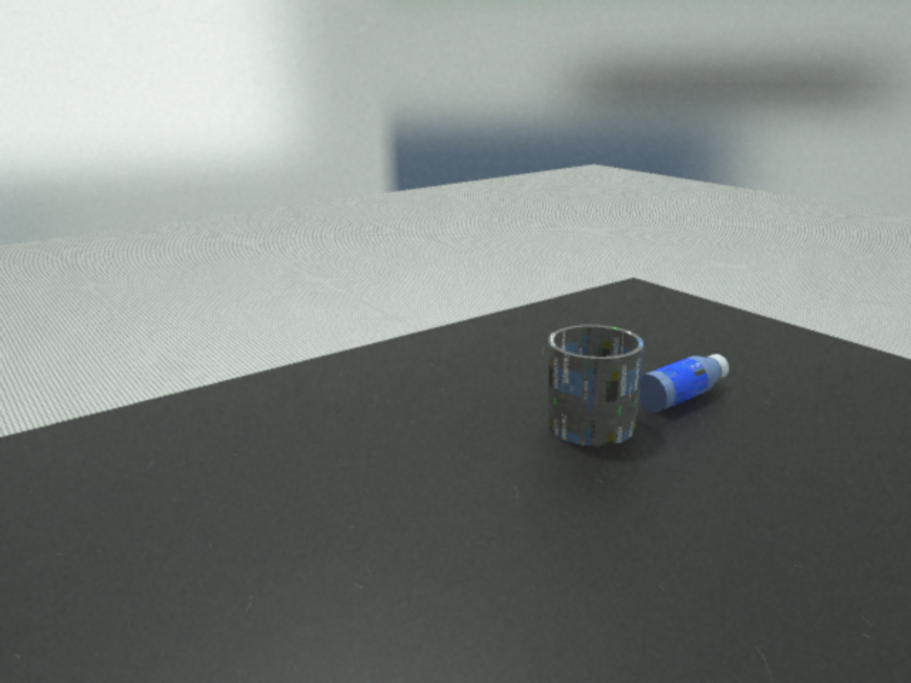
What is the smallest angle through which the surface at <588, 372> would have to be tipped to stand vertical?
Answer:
0°
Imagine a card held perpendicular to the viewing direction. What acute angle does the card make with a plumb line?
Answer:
21°
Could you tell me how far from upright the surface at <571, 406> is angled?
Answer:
2°
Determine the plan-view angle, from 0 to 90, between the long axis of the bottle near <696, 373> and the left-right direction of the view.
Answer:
37°
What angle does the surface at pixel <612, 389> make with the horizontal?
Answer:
89°
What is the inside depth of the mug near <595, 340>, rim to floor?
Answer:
10 centimetres
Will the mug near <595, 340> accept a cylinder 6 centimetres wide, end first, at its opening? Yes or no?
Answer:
yes
